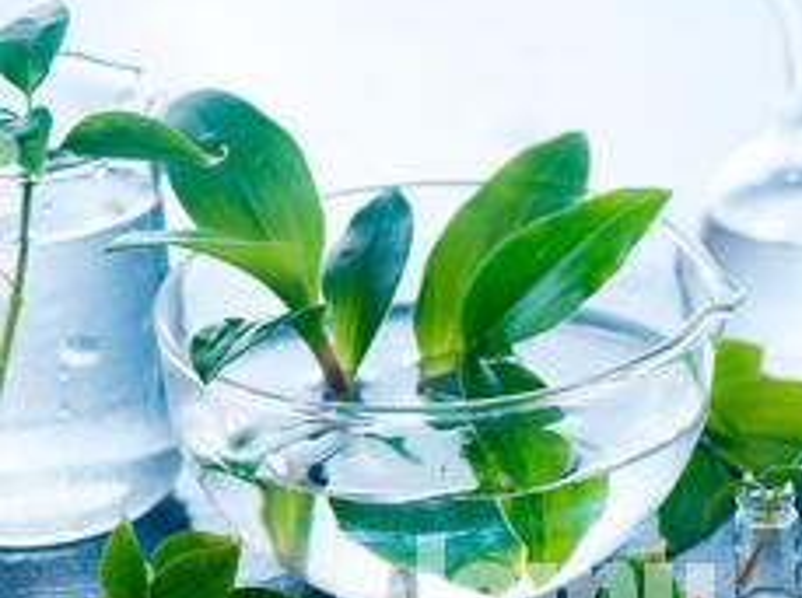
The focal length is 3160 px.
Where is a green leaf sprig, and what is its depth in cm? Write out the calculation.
Pixel: (453, 316)
Endpoints: (180, 99), (607, 491)
Span in pixels = sqrt((607 - 180)**2 + (491 - 99)**2) = 580 px
Physical span ~ 14.1 cm
Depth = focal length * physical span / span in pixels = 3160 * 14.1 / 580 = 76.8 cm
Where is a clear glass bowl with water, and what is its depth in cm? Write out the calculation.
Pixel: (432, 449)
Endpoints: (194, 456), (705, 400)
Span in pixels = sqrt((705 - 194)**2 + (456 - 400)**2) = 514 px
Physical span ~ 12.4 cm
Depth = focal length * physical span / span in pixels = 3160 * 12.4 / 514 = 76.2 cm
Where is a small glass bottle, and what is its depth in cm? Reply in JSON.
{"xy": [765, 554], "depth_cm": 81.3}
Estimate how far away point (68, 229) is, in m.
0.82
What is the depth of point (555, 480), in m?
0.74
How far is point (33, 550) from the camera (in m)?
0.85
